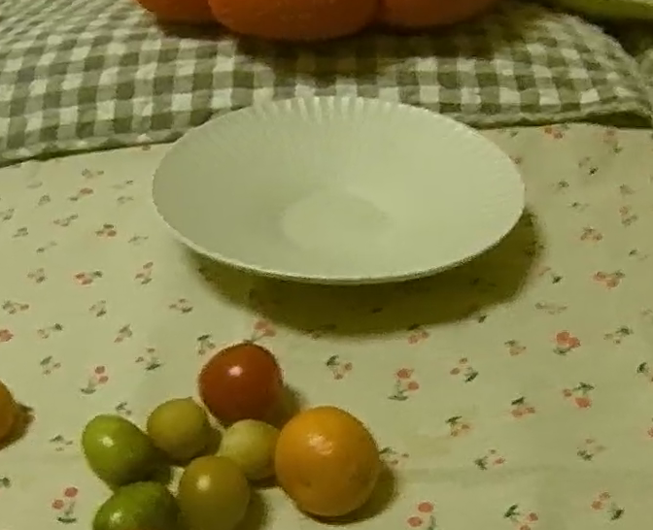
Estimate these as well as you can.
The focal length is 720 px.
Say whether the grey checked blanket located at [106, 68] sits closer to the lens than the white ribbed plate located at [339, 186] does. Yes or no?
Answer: no
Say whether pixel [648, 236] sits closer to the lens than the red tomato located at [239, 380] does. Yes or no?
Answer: no
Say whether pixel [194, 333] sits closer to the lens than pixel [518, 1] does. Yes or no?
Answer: yes
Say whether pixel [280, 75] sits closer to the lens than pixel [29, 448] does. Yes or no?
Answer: no
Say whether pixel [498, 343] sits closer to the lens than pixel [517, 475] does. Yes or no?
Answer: no
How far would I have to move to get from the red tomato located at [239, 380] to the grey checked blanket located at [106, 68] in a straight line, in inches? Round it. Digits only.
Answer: 14
